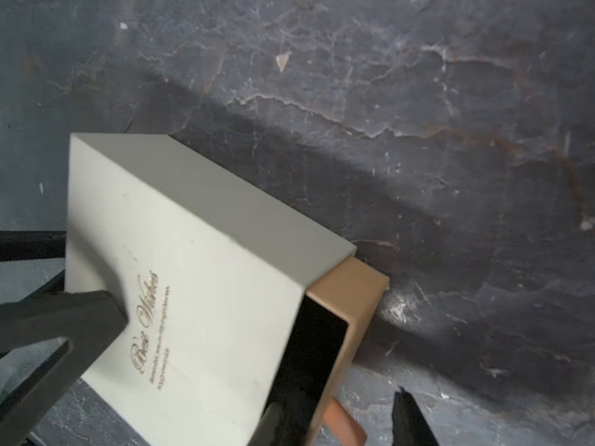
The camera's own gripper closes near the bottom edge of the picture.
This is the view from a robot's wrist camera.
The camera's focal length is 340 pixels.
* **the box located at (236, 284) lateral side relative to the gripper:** Left.
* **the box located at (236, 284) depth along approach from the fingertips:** 1.5 cm.
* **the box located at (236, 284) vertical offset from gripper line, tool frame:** 3.5 cm up.
